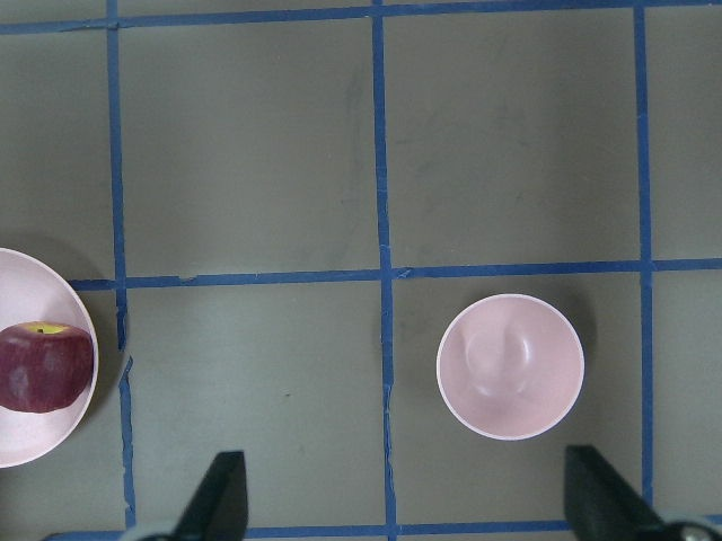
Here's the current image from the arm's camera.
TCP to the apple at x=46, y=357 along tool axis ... 0.242m
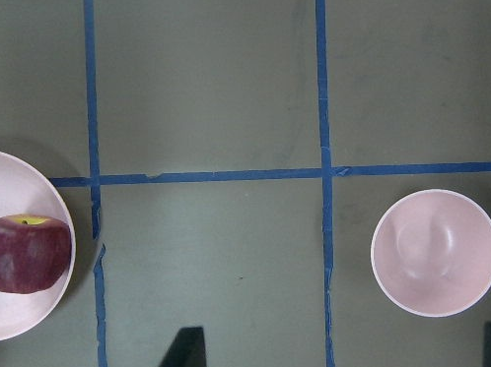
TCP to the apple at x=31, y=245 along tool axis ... 0.242m
